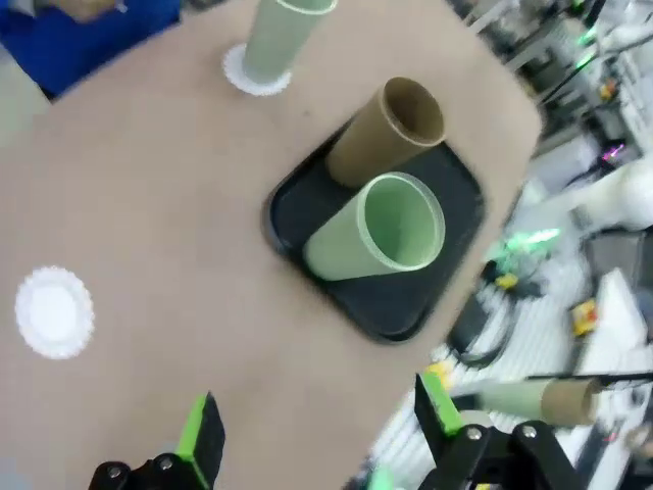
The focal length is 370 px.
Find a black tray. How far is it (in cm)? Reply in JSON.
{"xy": [389, 306], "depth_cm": 46.8}
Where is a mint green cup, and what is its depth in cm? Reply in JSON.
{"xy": [389, 230], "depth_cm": 37.4}
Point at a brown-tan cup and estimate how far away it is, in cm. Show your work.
Location: (357, 160)
Endpoints: (365, 105), (397, 163)
Span in pixels = √((397 - 365)² + (163 - 105)²) = 66 px
Physical span ≈ 7.0 cm
Distance from the camera = focal length × physical span / span in pixels = 370 × 7.0 / 66 = 39.2 cm
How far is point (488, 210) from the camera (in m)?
0.582
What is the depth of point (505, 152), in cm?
64.2
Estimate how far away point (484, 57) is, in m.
0.683
